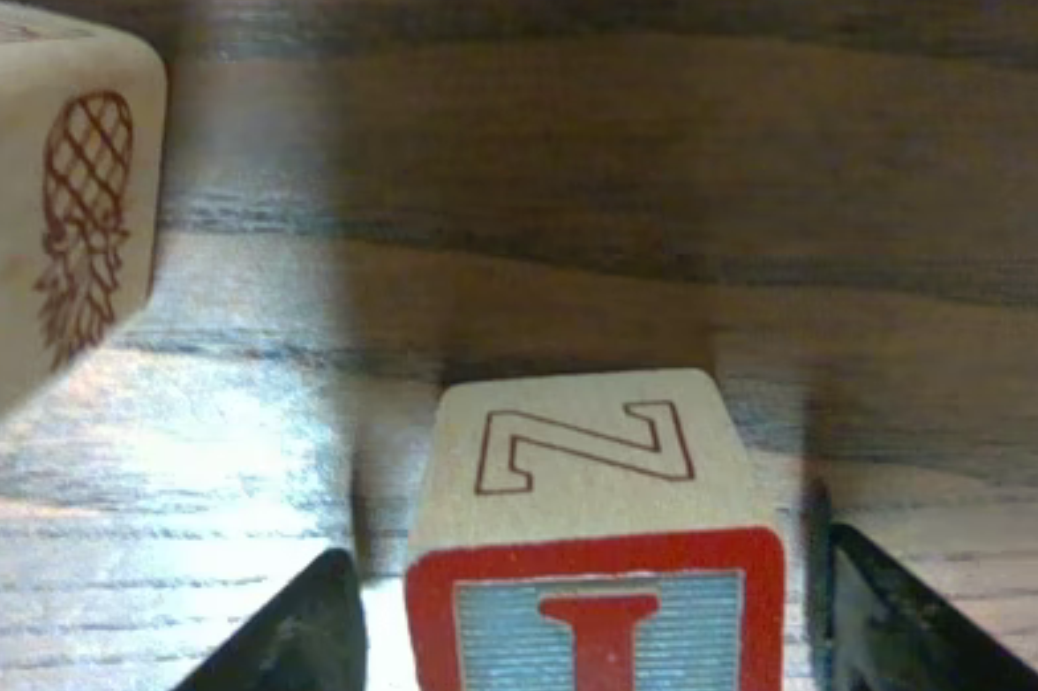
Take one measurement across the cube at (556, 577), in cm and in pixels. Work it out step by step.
Real span ≈ 2.9 cm
Edges: (409, 577), (782, 577)
Span in the image = 782 - 409 = 373 px
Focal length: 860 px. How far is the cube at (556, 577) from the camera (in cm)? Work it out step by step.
Distance from the camera = focal length · real span / span in the image = 860 · 2.9 / 373 = 6.7 cm
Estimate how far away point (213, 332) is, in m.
0.09
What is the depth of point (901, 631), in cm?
7.4
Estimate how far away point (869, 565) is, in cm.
8.4
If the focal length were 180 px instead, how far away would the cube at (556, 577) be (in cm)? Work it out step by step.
Distance from the camera = focal length · real span / span in the image = 180 · 2.9 / 373 = 1.4 cm
